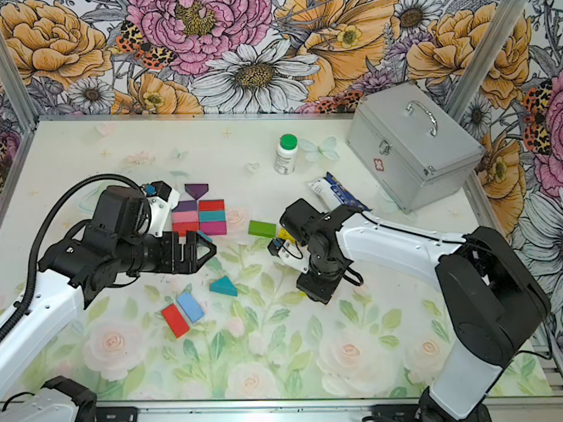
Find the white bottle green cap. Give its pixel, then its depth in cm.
(284, 161), 107.7 cm
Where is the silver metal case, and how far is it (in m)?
(393, 133), 0.992 m
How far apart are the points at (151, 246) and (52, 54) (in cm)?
66.8
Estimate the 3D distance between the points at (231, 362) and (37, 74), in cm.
86.1
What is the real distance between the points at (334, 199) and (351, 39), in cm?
39.5
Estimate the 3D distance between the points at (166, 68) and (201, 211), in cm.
39.2
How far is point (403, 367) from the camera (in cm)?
82.6
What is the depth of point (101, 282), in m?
0.571
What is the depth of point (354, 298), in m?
0.911
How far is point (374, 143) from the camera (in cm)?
104.1
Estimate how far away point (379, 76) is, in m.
1.183
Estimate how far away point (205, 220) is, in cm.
101.4
